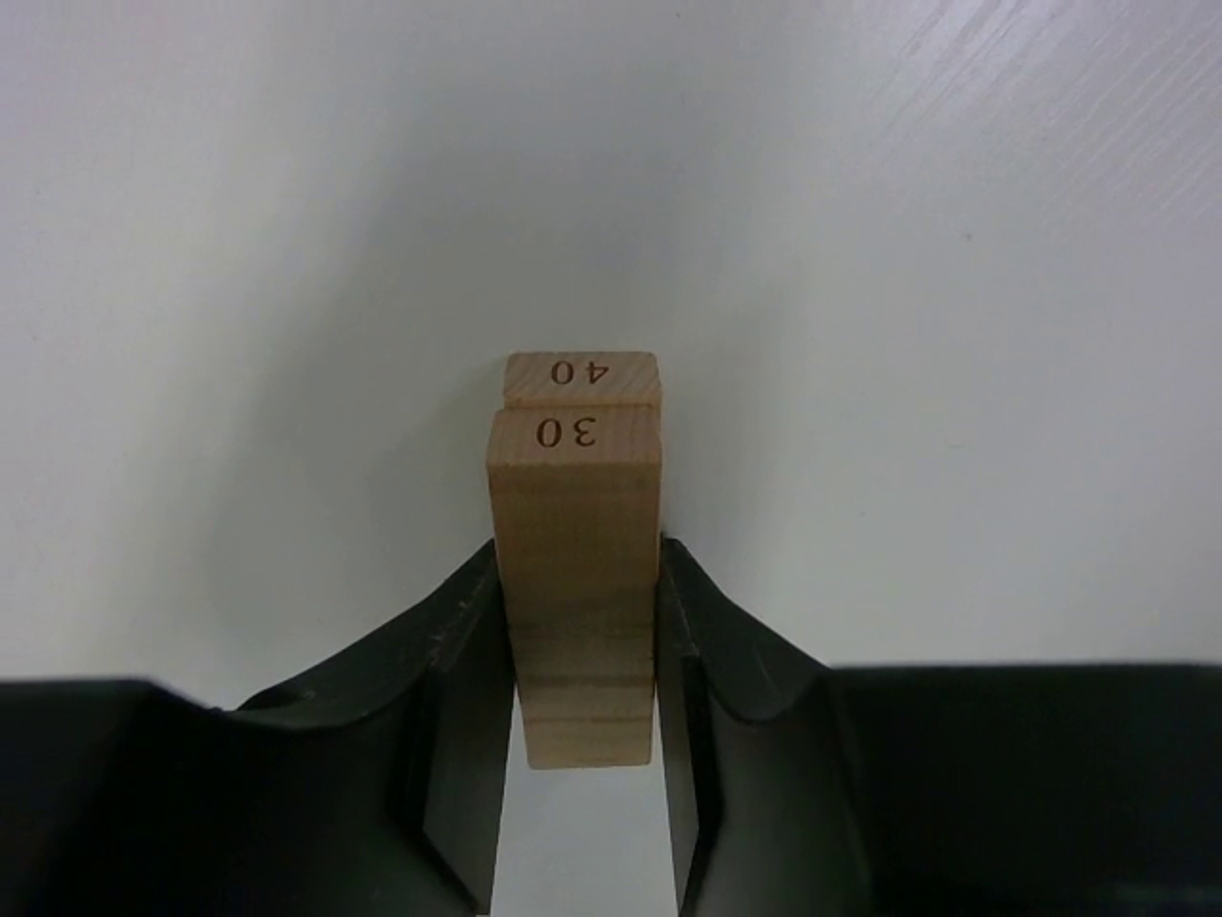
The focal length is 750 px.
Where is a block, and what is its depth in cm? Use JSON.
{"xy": [575, 472], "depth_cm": 10.5}
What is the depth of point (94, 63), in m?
0.097
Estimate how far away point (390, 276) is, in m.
0.115
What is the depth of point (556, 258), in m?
0.115
